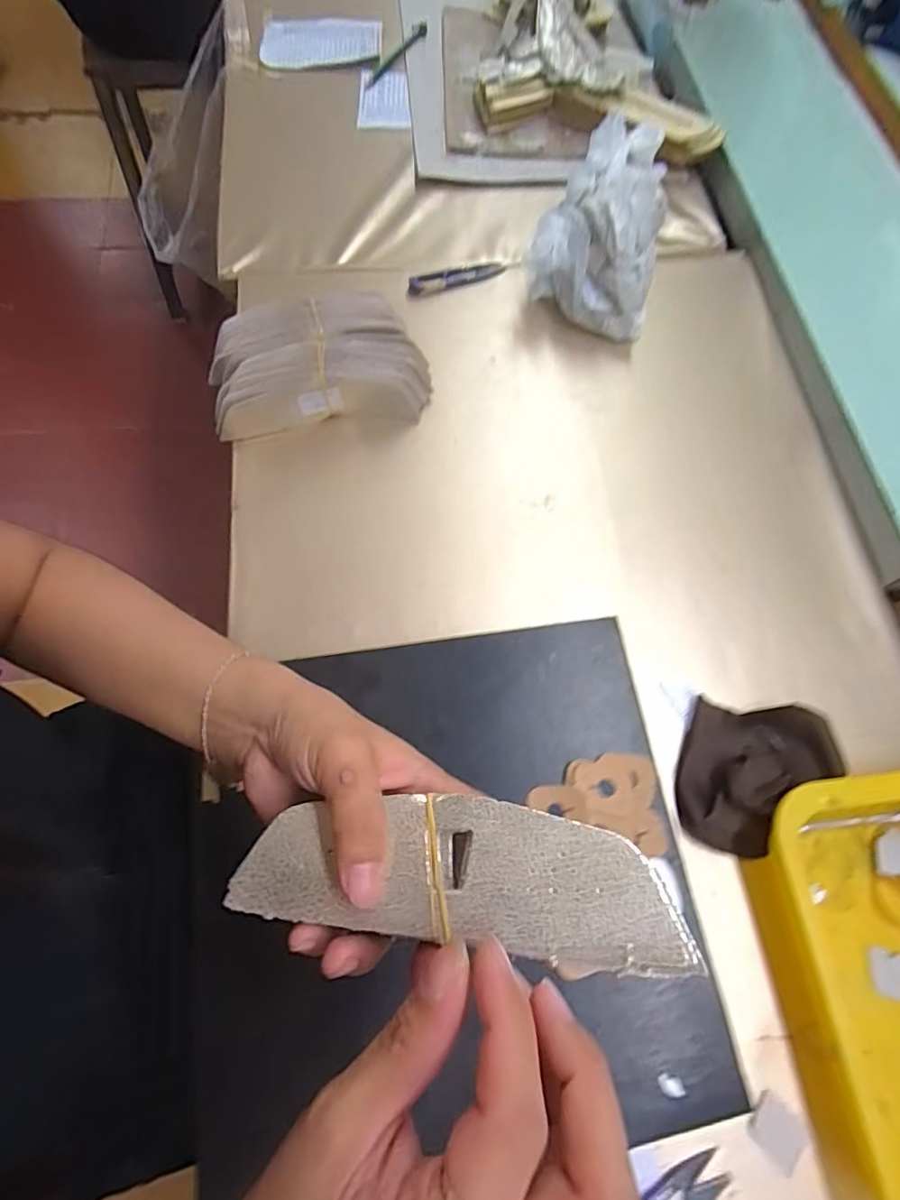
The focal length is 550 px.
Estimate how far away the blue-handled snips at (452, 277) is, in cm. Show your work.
Edge pixels: (407, 289), (508, 266)
Actual span: about 10.3 cm
Span in pixels = sqrt((508 - 407)^2 + (289 - 266)^2) = 104 px
Distance = focal length * actual span / span in pixels = 550 * 10.3 / 104 = 54.5 cm
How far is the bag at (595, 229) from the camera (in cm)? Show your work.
Edge pixels: (620, 115), (575, 326)
Actual span: about 20.2 cm
Span in pixels = sqrt((620 - 575)^2 + (326 - 115)^2) = 216 px
Distance = focal length * actual span / span in pixels = 550 * 20.2 / 216 = 51.4 cm
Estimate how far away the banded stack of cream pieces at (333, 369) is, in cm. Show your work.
Edge pixels: (209, 383), (427, 361)
Actual span: about 18.8 cm
Span in pixels = sqrt((427 - 209)^2 + (383 - 361)^2) = 219 px
Distance = focal length * actual span / span in pixels = 550 * 18.8 / 219 = 47.2 cm
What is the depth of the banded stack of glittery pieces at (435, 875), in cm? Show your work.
Edge pixels: (230, 878), (703, 966)
Actual span: about 18.7 cm
Span in pixels = sqrt((703 - 230)^2 + (966 - 878)^2) = 481 px
Distance = focal length * actual span / span in pixels = 550 * 18.7 / 481 = 21.4 cm
